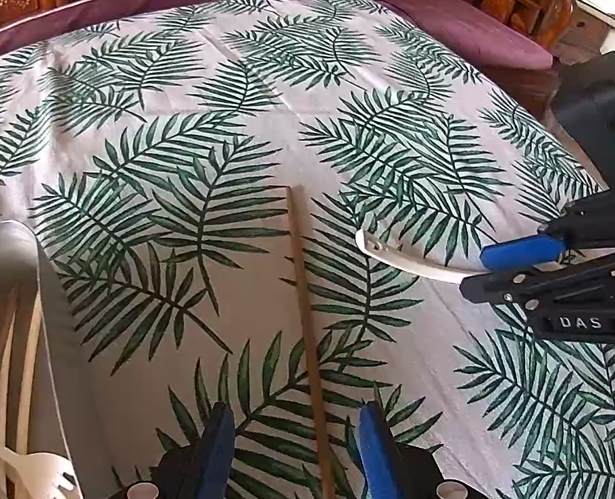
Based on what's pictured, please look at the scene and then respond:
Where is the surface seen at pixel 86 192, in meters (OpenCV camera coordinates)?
(-0.149, -0.043, 0.253)

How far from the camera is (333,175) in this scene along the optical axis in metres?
0.292

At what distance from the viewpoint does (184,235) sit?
24.1 centimetres

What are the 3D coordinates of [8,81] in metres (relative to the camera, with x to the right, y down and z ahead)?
(-0.327, -0.203, 0.349)

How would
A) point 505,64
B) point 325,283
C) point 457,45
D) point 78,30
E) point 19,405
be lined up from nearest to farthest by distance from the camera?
point 19,405, point 325,283, point 78,30, point 457,45, point 505,64

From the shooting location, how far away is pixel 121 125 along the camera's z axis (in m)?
0.303

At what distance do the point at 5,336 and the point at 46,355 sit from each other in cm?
3.1

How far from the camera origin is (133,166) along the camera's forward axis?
27.5cm

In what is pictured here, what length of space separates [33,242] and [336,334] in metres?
0.160

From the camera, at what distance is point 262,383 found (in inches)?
7.54

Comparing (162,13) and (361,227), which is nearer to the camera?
(361,227)

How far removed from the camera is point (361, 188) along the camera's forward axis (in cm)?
28.8

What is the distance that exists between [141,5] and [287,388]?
0.920m

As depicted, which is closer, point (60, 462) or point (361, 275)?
point (60, 462)

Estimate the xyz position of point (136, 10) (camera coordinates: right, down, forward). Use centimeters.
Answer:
(-36.0, -53.5, 74.2)

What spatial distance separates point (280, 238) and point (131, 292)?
93mm

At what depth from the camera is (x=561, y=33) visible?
939mm

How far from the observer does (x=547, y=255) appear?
21.5cm

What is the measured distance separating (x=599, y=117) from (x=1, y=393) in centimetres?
27.9

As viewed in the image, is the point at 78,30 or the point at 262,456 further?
the point at 78,30

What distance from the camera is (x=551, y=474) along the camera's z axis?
0.177 m

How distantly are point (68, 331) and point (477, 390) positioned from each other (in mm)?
216

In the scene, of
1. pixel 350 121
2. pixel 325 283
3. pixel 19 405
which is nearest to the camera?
pixel 19 405
